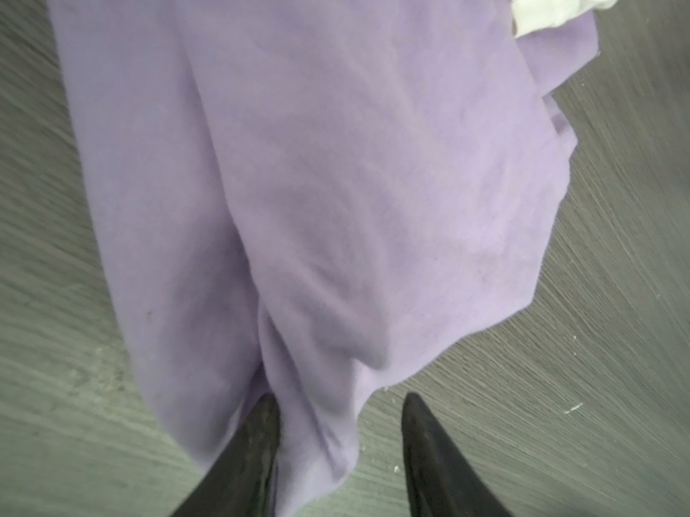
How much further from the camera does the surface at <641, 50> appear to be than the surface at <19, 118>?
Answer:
With the surface at <19, 118> set to zero depth, the surface at <641, 50> sits at 113 mm.
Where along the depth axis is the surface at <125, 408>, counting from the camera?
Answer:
The surface at <125, 408> appears at a camera distance of 107 mm.
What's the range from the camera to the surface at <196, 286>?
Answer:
The surface at <196, 286> appears at a camera distance of 84 mm.
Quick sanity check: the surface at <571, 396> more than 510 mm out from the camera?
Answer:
no
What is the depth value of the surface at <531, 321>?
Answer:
In this image, the depth of the surface at <531, 321> is roughly 194 mm.
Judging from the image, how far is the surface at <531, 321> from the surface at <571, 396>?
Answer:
A string stretched from the surface at <531, 321> to the surface at <571, 396> would measure 84 mm.
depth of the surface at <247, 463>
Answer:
The z-distance from the camera to the surface at <247, 463> is 66 mm.
